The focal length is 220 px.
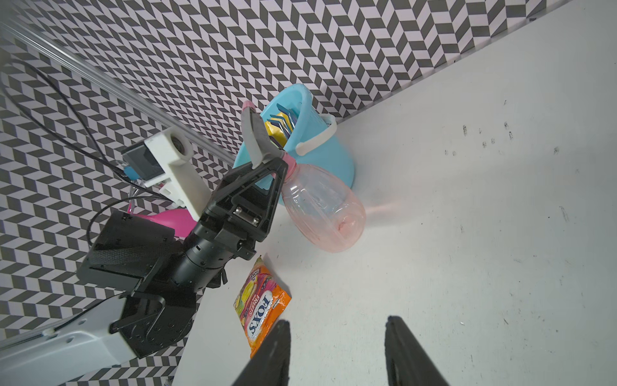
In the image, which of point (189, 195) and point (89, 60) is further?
point (89, 60)

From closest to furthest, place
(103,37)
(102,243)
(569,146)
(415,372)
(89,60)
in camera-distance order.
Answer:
(415,372)
(102,243)
(569,146)
(103,37)
(89,60)

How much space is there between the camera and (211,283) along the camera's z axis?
0.922ft

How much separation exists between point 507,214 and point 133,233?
0.42m

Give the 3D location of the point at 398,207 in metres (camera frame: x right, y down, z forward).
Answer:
(0.126, 0.011, 0.346)

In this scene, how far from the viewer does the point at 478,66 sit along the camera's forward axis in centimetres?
35.9

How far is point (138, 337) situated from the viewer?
0.24 meters

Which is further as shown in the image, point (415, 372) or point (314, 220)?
point (314, 220)

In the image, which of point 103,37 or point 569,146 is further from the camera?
point 103,37

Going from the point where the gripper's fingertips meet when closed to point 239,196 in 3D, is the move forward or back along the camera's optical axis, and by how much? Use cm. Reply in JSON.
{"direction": "forward", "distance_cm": 12.7}

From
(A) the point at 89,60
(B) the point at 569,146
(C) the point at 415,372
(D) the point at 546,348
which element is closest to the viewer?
(C) the point at 415,372

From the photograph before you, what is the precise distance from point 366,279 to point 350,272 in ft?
0.10

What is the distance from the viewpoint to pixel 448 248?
0.28m

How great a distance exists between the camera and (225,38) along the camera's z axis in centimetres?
48.6

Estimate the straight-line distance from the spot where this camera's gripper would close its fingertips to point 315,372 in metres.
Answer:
0.30

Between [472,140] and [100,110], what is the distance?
94.2cm

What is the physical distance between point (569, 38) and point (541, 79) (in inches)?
2.49

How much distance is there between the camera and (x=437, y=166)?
0.33 metres

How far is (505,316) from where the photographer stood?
0.724 feet

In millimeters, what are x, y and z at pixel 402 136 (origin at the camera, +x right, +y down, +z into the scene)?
(153, -111, 404)

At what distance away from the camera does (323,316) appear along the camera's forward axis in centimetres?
35.6

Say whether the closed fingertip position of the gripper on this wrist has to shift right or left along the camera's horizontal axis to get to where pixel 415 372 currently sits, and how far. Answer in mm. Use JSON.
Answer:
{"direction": "right", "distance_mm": 27}

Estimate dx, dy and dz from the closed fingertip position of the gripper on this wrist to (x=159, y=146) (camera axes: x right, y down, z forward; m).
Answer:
(-0.153, -0.097, 0.107)

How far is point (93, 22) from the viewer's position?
0.52m

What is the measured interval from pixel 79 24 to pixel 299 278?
78.0 cm

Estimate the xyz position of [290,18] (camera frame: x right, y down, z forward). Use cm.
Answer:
(-6.0, -33.4, 42.4)

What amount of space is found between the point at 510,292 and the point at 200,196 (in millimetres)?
340
